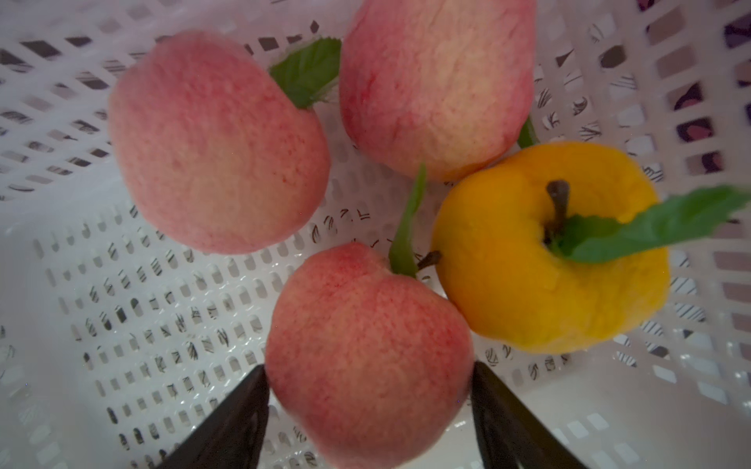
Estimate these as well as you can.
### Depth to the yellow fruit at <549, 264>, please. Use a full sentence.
In this image, the depth of the yellow fruit at <549, 264> is roughly 79 mm.

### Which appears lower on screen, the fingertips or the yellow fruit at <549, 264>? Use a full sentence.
The fingertips are lower in the photo.

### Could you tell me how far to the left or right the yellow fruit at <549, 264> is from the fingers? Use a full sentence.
Measured sideways from the fingers, the position of the yellow fruit at <549, 264> is 53 mm right.

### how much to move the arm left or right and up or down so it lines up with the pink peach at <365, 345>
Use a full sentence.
To aim the arm at the pink peach at <365, 345>, jog it 2 mm left and 28 mm up.

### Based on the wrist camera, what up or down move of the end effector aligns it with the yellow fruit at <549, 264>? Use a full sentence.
The TCP, moving up or down in the tool frame to center on the yellow fruit at <549, 264>, needs to go 44 mm up.

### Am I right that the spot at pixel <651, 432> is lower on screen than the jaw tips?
Yes.

